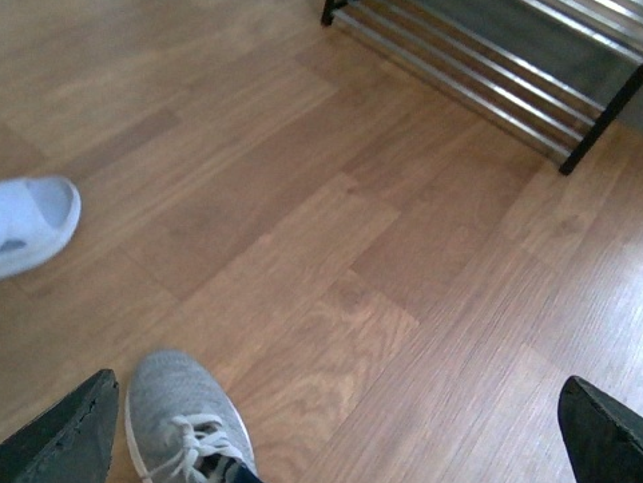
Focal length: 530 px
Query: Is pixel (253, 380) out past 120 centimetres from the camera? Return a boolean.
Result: false
